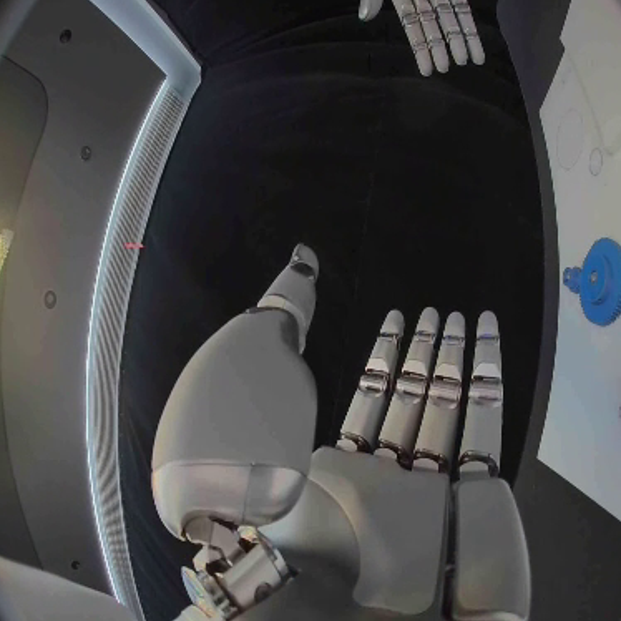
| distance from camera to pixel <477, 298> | 44.4 cm |
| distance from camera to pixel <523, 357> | 38.0 cm |
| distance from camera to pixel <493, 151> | 44.6 cm |
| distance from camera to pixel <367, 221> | 57.5 cm |
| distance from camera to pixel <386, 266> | 54.4 cm |
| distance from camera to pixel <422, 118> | 54.0 cm |
